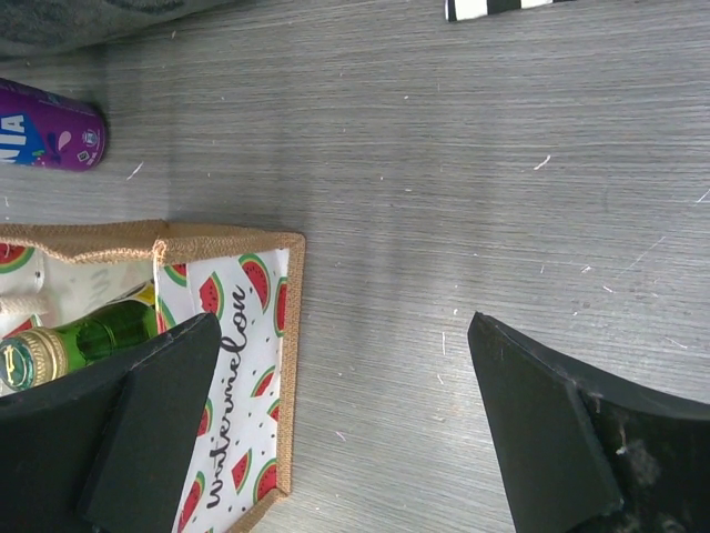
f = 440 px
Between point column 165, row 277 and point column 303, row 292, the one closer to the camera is point column 165, row 277.
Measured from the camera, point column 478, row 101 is 28.6 centimeters away.
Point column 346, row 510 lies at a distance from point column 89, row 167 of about 38.1 centimeters.
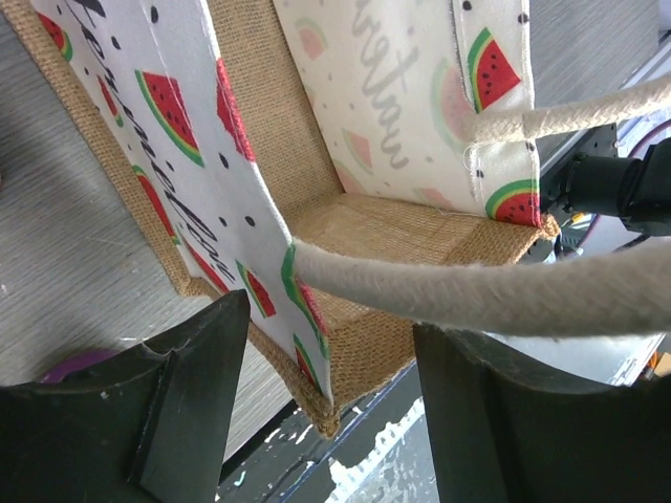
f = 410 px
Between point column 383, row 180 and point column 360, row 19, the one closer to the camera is point column 360, row 19.
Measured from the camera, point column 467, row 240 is 19.0 centimeters away.
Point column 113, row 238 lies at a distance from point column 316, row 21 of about 15.8 centimeters.
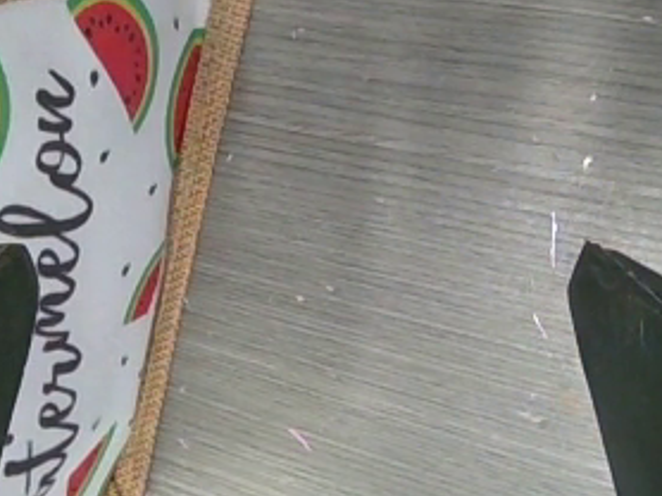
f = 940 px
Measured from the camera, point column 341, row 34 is 27.7 centimeters away.
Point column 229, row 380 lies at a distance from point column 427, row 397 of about 7.2 centimeters.
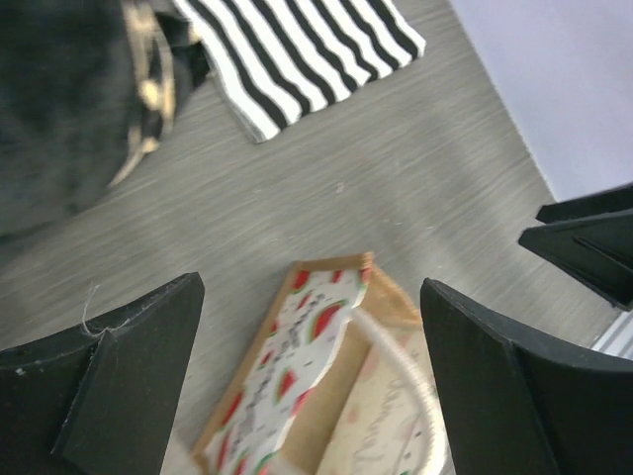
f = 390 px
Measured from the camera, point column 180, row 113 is 41.7 centimeters away.
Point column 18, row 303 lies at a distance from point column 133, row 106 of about 21.1 centimeters.
